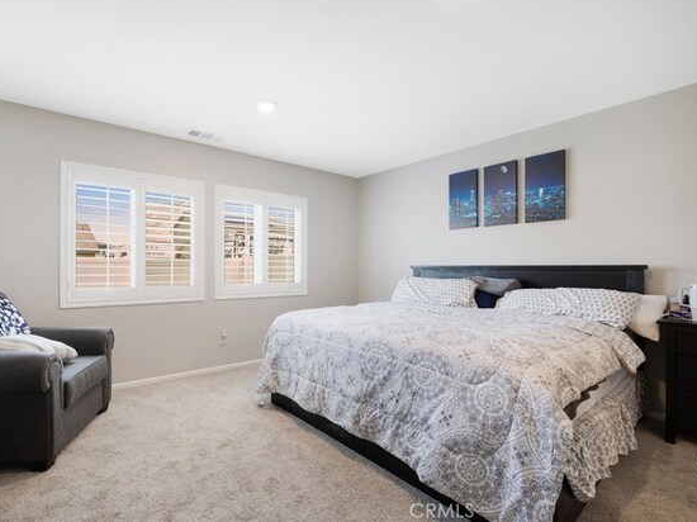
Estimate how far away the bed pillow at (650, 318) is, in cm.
255.7
